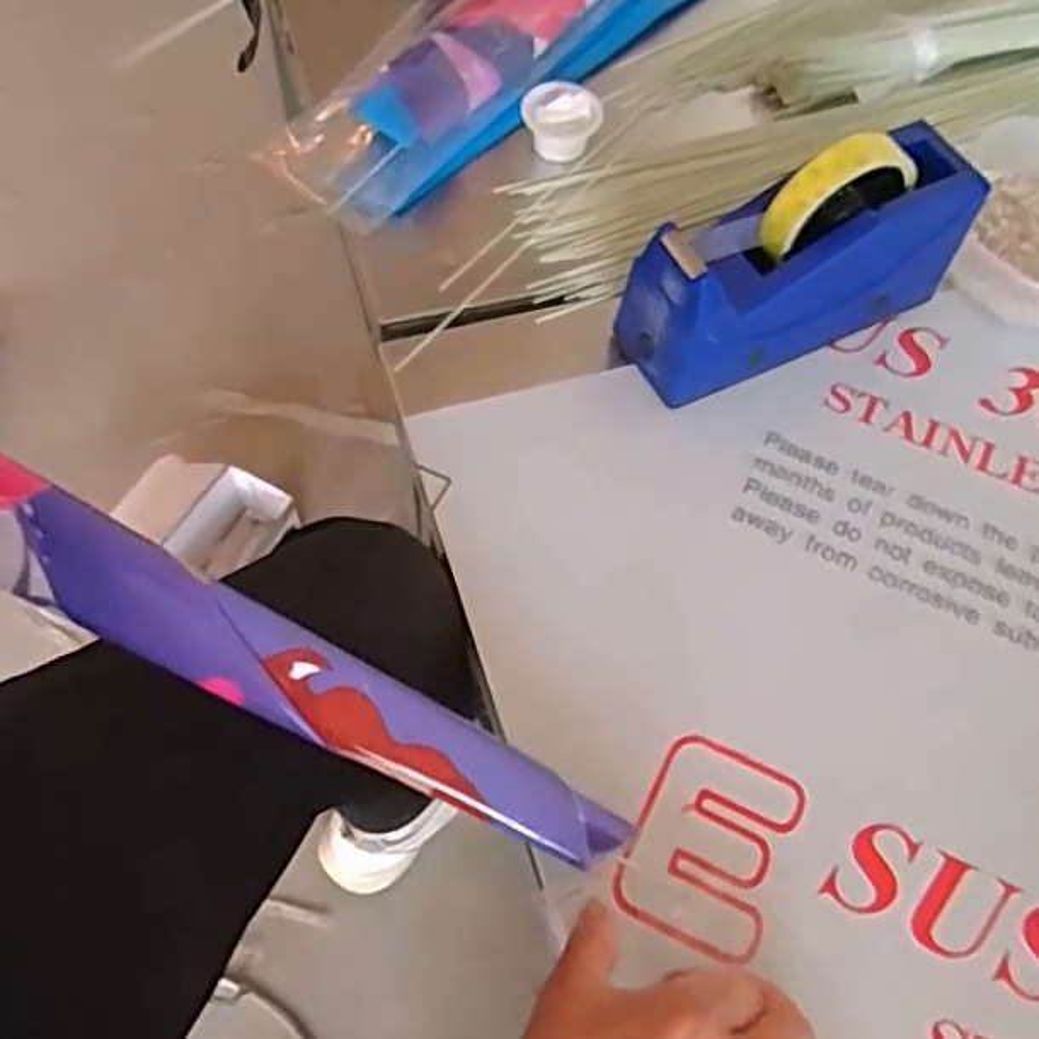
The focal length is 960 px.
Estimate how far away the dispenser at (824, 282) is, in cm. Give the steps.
Edges: (614, 347), (983, 174)
True size ≈ 23.4 cm
Size in pixels = √((983 − 614)² + (347 − 174)²) = 408 px
Distance = focal length × true size ÷ size in pixels = 960 × 23.4 ÷ 408 = 55.1 cm
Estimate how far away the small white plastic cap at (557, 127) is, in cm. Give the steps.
Edges: (521, 116), (603, 116)
True size ≈ 5.7 cm
Size in pixels = 603 − 521 = 82 px
Distance = focal length × true size ÷ size in pixels = 960 × 5.7 ÷ 82 = 66.7 cm
